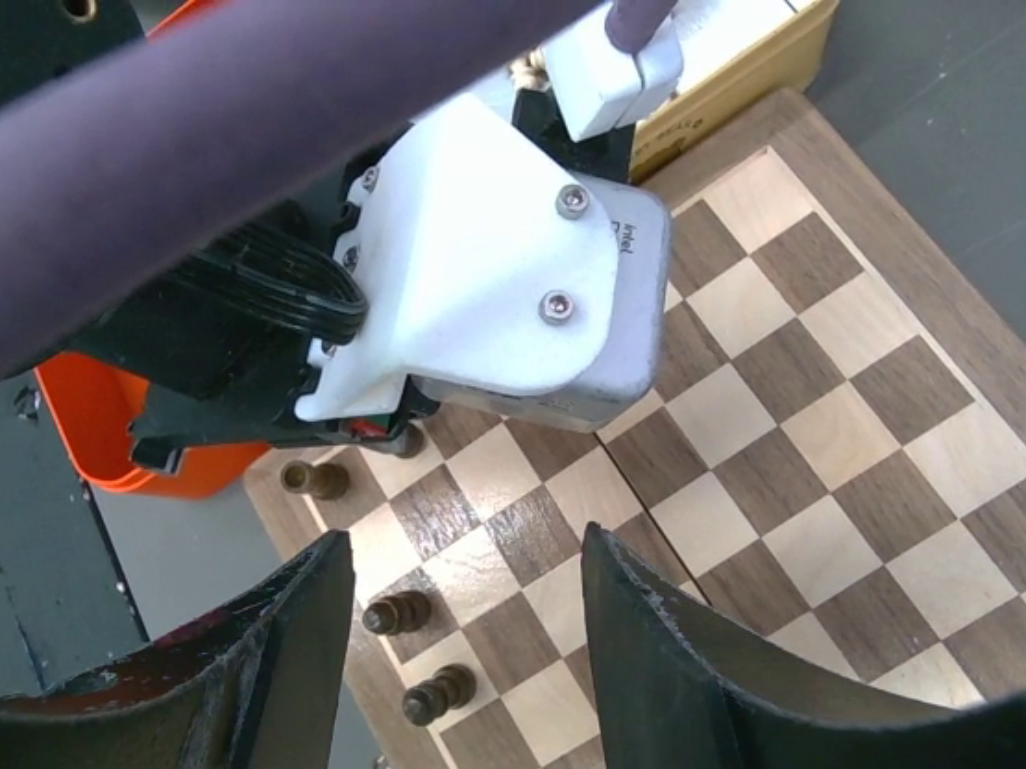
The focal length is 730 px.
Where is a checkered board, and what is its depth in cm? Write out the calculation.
Location: (812, 470)
Endpoints: (363, 707), (977, 384)
Apparent size = sqrt((977 - 363)^2 + (707 - 384)^2) = 694 px
Actual size ≈ 26.5 cm
Distance from the camera = focal length * actual size / apparent size = 730 * 26.5 / 694 = 27.9 cm
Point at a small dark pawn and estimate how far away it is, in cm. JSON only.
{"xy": [451, 688], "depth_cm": 27.3}
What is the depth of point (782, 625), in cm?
26.2
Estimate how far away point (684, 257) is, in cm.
28.9
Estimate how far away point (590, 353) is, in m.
0.117
